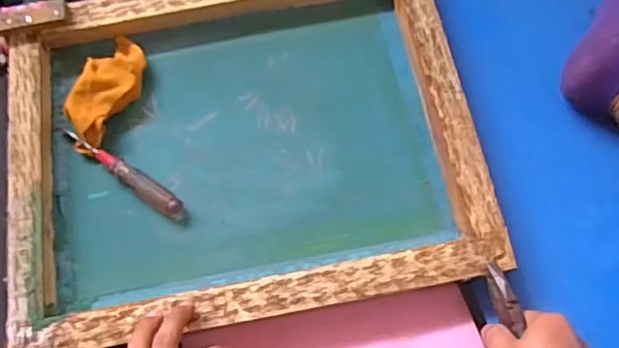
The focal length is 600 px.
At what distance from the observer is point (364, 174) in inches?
25.13

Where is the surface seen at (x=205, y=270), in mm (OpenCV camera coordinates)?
(-104, 96, 605)

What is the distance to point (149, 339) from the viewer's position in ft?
1.68

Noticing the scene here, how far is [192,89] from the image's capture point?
0.65 m

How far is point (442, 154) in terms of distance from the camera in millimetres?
611

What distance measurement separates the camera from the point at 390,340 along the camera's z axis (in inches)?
22.84

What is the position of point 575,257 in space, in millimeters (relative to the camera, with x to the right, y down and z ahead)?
(258, 79, 612)

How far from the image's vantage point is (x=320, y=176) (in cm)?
63.6

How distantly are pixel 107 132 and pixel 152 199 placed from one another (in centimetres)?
9.6

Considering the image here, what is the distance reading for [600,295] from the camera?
0.60 m

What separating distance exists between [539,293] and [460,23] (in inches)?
11.55

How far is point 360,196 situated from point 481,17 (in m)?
0.24

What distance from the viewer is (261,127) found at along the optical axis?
0.64 meters

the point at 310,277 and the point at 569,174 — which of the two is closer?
the point at 310,277

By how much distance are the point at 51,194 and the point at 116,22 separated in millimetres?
196

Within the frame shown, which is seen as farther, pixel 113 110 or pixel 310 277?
pixel 113 110

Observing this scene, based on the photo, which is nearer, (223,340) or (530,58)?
(223,340)

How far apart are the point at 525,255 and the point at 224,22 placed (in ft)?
1.31

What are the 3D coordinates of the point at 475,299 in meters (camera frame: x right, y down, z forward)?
(0.156, 0.116, 0.592)

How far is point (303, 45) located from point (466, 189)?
23.5 cm

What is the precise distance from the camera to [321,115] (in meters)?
0.65
